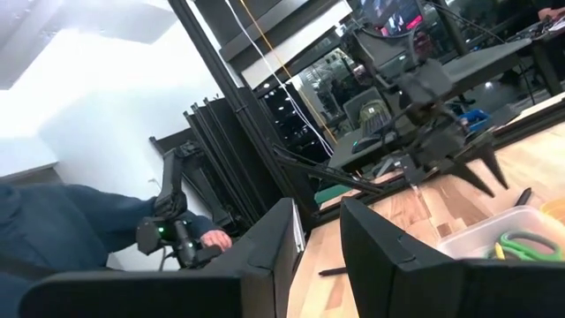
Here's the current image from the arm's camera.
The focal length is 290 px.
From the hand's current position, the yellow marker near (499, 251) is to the right.
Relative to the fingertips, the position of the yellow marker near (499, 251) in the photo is lower.
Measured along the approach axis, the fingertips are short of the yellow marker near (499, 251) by 199 mm.
